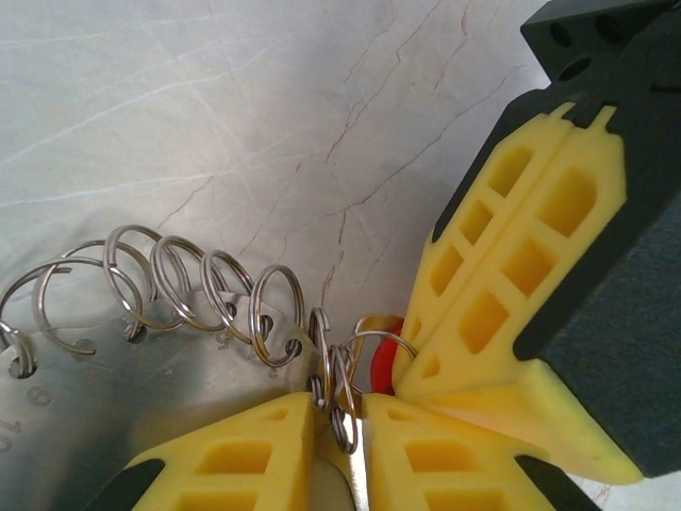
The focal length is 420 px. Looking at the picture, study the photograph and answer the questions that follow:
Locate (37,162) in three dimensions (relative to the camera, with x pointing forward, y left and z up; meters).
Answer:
(0.091, 0.065, 0.021)

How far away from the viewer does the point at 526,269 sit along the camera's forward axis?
0.068 metres

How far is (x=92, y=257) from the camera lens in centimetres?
9.0

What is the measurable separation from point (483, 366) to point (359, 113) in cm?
8.8

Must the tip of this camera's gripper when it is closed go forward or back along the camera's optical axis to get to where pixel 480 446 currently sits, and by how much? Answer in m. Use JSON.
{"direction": "back", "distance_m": 0.026}

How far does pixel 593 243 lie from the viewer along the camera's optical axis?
5.5 cm

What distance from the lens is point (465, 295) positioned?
0.077 metres

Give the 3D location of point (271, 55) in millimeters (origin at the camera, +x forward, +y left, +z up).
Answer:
(120, 18, 58)

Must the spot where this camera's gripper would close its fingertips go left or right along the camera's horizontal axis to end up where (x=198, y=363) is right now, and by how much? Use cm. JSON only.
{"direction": "left", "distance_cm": 3.1}

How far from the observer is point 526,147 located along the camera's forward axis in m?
0.078

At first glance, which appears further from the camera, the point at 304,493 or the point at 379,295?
the point at 379,295

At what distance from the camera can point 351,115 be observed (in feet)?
0.410

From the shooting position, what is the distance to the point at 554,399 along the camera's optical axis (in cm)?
5.8

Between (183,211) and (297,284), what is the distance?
32mm

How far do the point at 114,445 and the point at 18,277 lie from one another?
0.129 feet

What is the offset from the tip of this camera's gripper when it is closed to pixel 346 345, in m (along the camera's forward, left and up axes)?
(0.010, -0.002, 0.013)

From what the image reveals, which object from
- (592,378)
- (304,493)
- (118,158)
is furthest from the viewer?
(118,158)

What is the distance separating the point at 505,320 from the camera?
0.212ft

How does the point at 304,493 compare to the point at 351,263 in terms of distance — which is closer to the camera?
the point at 304,493

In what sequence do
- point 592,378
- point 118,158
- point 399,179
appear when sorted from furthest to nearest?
point 399,179, point 118,158, point 592,378

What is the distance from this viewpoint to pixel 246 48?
0.117 m

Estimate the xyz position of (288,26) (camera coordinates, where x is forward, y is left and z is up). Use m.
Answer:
(0.125, 0.014, 0.069)

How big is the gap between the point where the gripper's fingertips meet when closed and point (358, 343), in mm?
19

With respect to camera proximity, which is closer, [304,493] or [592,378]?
[592,378]

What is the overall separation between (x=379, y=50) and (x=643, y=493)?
0.539 ft

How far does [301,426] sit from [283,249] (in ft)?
0.151

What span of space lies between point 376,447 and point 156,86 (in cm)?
9.8
